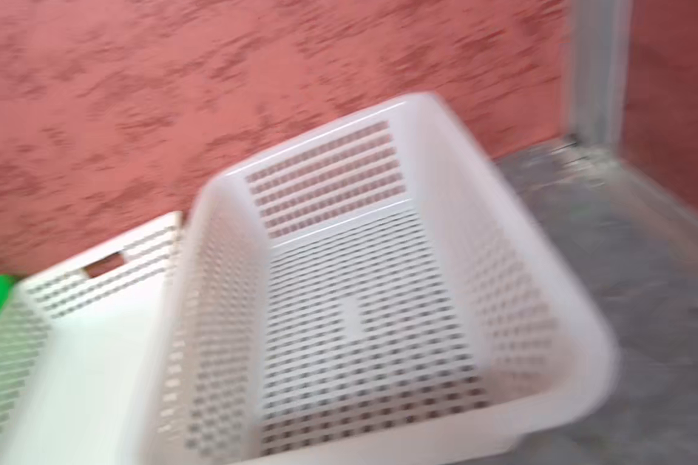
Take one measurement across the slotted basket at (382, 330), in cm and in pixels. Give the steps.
Real span ≈ 25.8 cm
Edges: (142, 393), (545, 238)
Apparent span = √((545 - 142)² + (393 - 238)²) = 432 px
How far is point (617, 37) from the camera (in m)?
0.396
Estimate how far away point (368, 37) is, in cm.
41.5
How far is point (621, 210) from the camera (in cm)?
34.5
